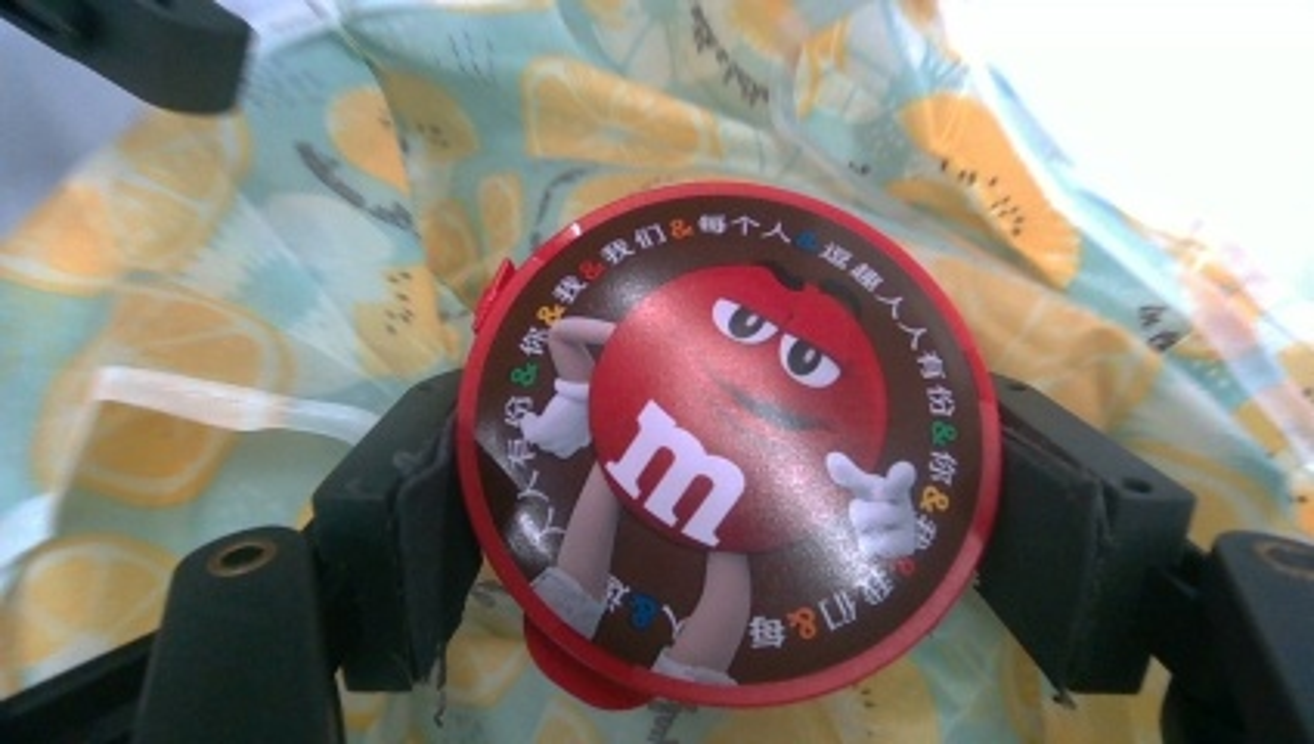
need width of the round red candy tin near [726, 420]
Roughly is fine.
63 mm

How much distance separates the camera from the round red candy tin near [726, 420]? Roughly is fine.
78 mm

